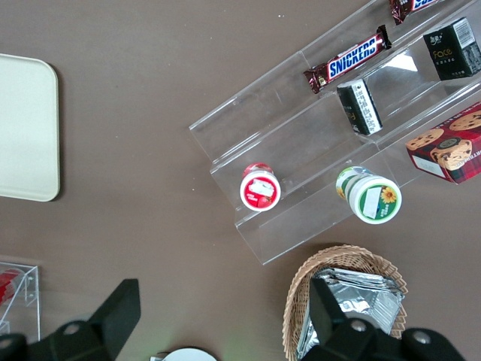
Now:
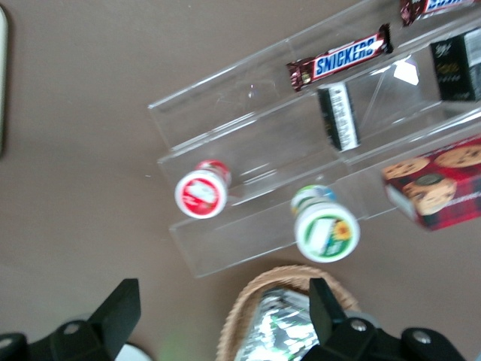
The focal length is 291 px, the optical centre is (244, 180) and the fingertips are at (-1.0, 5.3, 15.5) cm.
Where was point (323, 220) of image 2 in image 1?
[372, 189]
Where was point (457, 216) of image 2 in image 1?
[478, 167]
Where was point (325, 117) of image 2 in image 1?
[349, 110]
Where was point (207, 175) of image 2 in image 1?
[263, 173]
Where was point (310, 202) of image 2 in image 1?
[356, 179]
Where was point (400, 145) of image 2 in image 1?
[414, 122]
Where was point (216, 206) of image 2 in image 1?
[274, 198]
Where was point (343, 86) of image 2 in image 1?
[362, 82]
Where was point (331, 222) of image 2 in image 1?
[379, 189]
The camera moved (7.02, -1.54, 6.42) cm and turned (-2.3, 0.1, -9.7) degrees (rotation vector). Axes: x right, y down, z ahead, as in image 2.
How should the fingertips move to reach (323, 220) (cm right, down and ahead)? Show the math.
Match in image 1: (372, 189)
Lens distortion: small
With the camera's turn undone = (372, 189) rotated by (2.3, -0.1, 9.7) degrees = (369, 199)
Shift in x = 369 − 323 = 46 px
Pixels from centre = 369 − 244 = 125 px
Depth = (focal length × move right − pixels from centre × move ahead) ÷ shift = (291 × 7.02 − 125 × 6.42) ÷ 46 = (2042.82 − 802.5) ÷ 46 = 1240.32 ÷ 46 = 27.0 cm
Right of the camera = (x − centre x) × depth ÷ focal length = (323 − 244) × 27.0 ÷ 291 = 7.3 cm
Down from the camera = (y − centre y) × depth ÷ focal length = (220 − 180) × 27.0 ÷ 291 = 3.7 cm
From the fingertips = (right, down, depth) − fingertips = (7.3, 3.7, 27.0) − (-1.0, 5.3, 15.5) = (8.3, -1.6, 11.5) cm
Would closing now pinch that exact spot? no
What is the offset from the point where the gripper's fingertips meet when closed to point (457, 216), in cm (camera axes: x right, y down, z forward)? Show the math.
Match in image 1: (478, 167)
Lens distortion: small
With the camera's turn undone = (478, 167) rotated by (2.3, -0.1, 9.7) degrees = (477, 195)
Shift in y = 195 − 216 = -21 px
Pixels from centre = 195 − 180 = 15 px
Depth = (focal length × move down − pixels from centre × move ahead) ÷ shift = (291 × (-1.54) − 15 × 6.42) ÷ (-21) = (-448.14 − 96.3) ÷ (-21) = -544.44 ÷ (-21) = 25.9 cm
Right of the camera ≈ 19.3 cm
Down from the camera ≈ 3.3 cm
From the fingertips = (right, down, depth) − fingertips = (19.3, 3.3, 25.9) − (-1.0, 5.3, 15.5) = (20.3, -2.0, 10.4) cm
Would closing now pinch that exact spot? no
